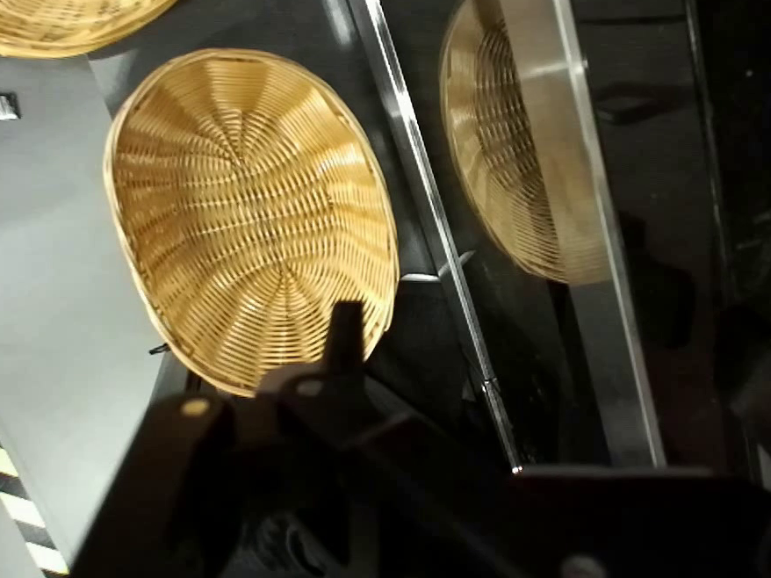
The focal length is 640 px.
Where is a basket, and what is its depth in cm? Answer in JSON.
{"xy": [248, 209], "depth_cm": 44.6}
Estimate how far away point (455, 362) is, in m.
0.487
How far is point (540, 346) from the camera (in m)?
0.444
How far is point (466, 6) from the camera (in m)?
0.393
